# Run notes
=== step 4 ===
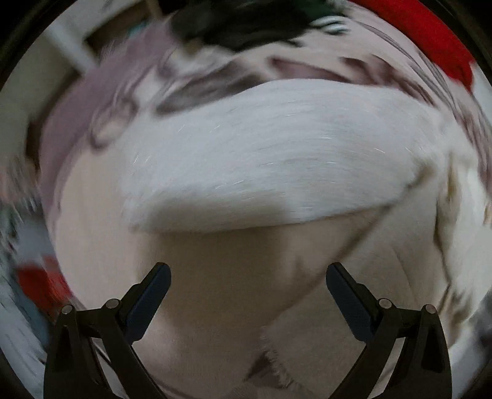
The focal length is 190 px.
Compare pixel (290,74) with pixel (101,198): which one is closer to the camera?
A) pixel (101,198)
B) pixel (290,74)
B) pixel (290,74)

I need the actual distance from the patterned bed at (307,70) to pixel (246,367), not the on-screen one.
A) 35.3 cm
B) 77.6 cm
A) 35.3 cm

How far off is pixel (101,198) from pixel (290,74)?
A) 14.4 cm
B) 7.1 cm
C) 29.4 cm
C) 29.4 cm

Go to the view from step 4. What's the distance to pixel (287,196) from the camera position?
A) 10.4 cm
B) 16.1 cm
B) 16.1 cm

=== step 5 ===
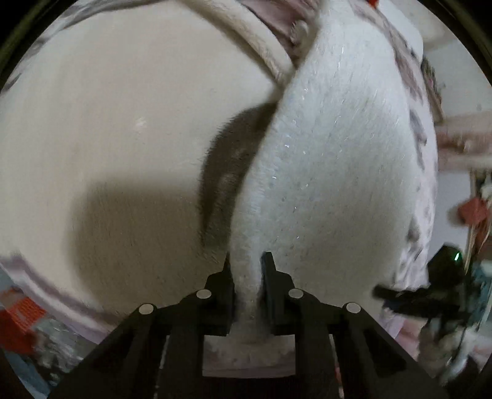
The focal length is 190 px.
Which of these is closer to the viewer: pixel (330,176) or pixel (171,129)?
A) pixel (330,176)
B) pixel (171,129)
B) pixel (171,129)

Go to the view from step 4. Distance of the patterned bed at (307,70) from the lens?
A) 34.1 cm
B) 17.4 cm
B) 17.4 cm

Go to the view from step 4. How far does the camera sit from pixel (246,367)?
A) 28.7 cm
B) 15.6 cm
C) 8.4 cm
B) 15.6 cm

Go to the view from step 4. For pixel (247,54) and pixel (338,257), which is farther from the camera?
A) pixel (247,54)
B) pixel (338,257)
A) pixel (247,54)

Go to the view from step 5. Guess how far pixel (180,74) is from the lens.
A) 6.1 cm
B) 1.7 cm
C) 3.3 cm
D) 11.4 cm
D) 11.4 cm

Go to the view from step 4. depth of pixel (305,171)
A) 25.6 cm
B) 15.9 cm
B) 15.9 cm

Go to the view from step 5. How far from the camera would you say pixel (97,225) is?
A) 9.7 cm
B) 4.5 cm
A) 9.7 cm

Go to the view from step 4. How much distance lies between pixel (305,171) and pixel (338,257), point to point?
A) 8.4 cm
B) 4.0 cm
A) 8.4 cm

